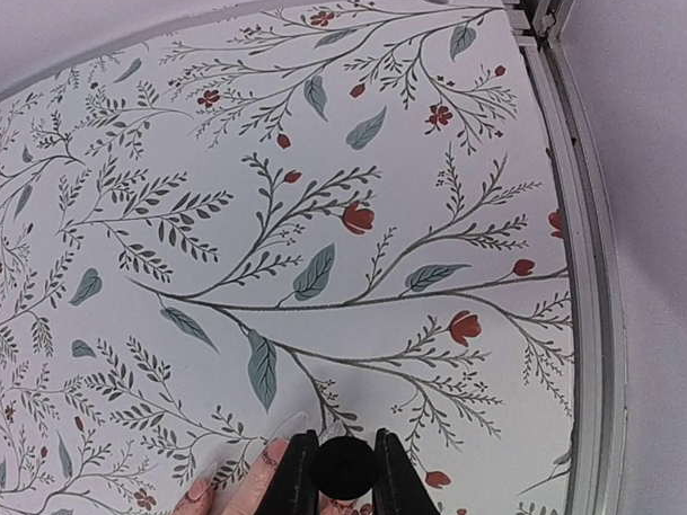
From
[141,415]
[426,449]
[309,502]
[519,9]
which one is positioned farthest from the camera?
[519,9]

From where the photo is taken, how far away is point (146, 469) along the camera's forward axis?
0.575 feet

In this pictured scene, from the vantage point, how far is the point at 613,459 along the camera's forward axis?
0.183 meters

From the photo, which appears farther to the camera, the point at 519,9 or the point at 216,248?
the point at 519,9

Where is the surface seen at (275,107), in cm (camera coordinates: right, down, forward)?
(-4.0, -8.8, 21.2)

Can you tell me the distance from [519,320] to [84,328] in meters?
0.247

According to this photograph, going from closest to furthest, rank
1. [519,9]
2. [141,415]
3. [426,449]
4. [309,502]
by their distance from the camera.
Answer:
1. [309,502]
2. [426,449]
3. [141,415]
4. [519,9]

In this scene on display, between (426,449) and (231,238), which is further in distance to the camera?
(231,238)

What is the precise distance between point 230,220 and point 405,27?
0.163m

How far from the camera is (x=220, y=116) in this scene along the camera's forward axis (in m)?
0.216

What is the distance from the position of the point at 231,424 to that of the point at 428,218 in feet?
0.468

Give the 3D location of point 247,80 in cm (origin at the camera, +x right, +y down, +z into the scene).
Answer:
(-6.0, -11.1, 22.0)

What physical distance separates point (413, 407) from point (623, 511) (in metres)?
0.180

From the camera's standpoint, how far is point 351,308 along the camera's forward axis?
0.594 feet

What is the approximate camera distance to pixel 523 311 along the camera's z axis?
0.556ft

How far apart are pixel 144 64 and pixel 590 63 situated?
33.1cm

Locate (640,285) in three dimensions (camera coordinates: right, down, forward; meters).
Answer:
(0.182, 0.018, 0.187)

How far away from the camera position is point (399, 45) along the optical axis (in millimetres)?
211

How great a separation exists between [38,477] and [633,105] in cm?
46.3

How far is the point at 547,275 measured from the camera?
0.562 ft

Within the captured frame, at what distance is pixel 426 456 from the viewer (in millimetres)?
161

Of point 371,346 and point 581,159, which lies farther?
point 581,159

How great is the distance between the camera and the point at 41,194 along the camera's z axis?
229mm
